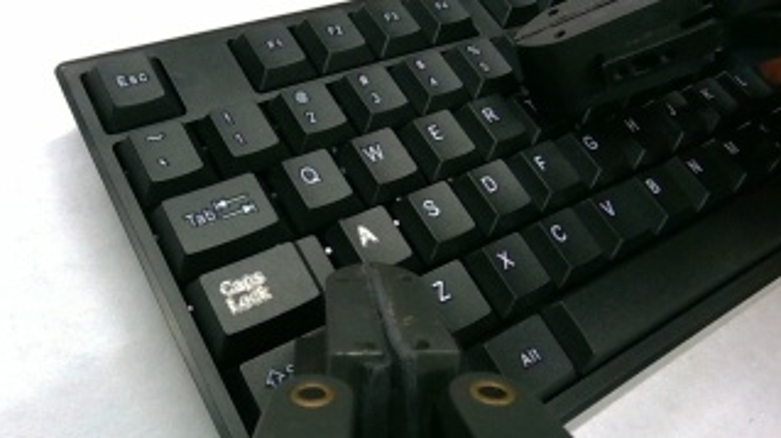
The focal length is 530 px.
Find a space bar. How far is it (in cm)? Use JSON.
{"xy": [605, 316], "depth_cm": 12.5}
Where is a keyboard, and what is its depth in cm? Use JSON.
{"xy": [319, 140], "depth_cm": 13.0}
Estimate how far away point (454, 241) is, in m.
0.125
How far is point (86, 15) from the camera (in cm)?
16.1
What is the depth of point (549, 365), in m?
0.116
